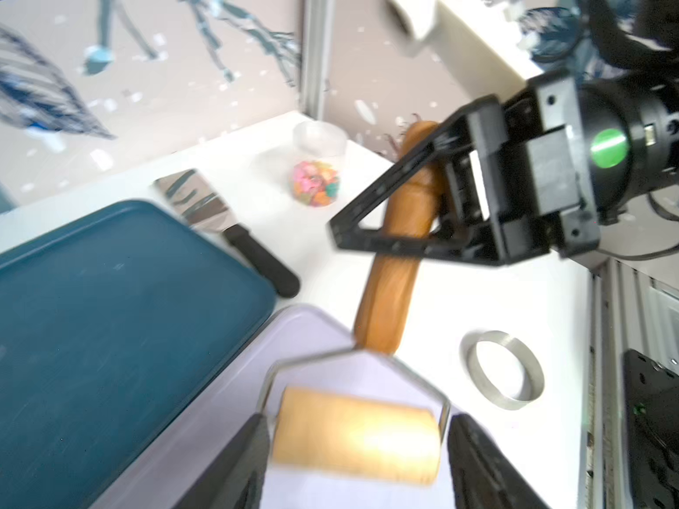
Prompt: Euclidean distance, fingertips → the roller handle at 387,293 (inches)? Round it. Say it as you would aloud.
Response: three inches

